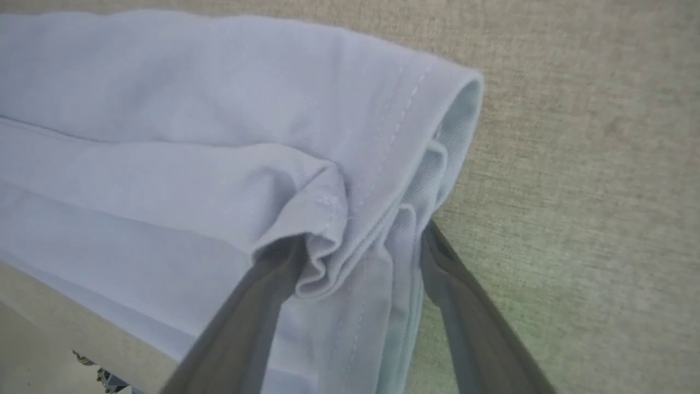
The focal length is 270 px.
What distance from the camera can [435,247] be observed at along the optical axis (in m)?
0.084

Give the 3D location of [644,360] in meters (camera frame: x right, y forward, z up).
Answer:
(0.090, 0.077, -0.050)

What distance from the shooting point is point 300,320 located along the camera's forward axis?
108 millimetres

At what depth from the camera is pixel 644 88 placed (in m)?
0.071

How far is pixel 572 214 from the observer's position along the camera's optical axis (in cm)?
7.8

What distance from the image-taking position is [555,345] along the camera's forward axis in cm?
8.3

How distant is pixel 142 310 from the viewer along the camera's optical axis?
0.450 ft

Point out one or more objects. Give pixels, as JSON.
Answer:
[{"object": "bunched hem layers", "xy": [328, 247]}]

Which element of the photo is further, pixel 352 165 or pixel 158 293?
pixel 158 293

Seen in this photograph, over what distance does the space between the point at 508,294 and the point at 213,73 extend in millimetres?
133

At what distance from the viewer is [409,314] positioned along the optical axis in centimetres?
9.8

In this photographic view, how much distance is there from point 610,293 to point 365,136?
0.290 ft

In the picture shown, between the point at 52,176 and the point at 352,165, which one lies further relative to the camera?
the point at 52,176

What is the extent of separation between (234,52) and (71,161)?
109 millimetres

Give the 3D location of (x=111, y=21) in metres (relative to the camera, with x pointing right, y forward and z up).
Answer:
(-0.110, 0.118, 0.081)

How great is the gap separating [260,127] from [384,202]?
0.056 metres

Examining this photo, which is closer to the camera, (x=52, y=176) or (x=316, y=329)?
(x=316, y=329)

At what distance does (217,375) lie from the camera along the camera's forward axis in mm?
53
